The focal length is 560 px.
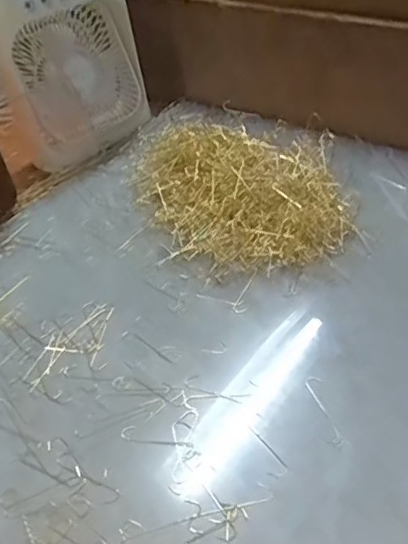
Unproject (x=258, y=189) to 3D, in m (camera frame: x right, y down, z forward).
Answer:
(0.061, -0.090, 0.623)

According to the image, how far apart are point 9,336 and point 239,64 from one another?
1.661 ft

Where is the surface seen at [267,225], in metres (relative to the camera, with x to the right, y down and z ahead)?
(0.067, -0.048, 0.591)

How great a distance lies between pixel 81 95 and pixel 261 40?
0.259 metres

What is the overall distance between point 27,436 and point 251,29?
1.968 ft

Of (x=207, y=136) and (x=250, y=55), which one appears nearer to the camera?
(x=207, y=136)

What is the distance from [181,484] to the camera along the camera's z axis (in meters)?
0.403

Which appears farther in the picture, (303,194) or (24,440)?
(303,194)

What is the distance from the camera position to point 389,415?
422mm

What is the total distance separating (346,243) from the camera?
1.921 ft

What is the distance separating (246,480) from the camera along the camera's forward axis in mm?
394

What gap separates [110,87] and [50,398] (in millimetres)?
521

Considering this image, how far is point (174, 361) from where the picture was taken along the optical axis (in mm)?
500

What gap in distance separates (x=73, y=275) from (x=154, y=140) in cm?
24.3

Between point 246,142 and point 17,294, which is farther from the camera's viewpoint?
point 246,142

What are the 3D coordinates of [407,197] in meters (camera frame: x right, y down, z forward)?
(0.240, -0.087, 0.651)

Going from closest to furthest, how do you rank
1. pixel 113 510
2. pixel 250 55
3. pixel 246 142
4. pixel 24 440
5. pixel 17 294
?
pixel 113 510, pixel 24 440, pixel 17 294, pixel 246 142, pixel 250 55

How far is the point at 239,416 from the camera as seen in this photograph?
437 mm

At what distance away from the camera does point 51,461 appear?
433 mm

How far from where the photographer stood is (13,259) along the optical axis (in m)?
0.648

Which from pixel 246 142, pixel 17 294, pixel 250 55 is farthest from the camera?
pixel 250 55

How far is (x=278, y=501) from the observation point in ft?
1.243

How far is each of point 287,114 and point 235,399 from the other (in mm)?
546
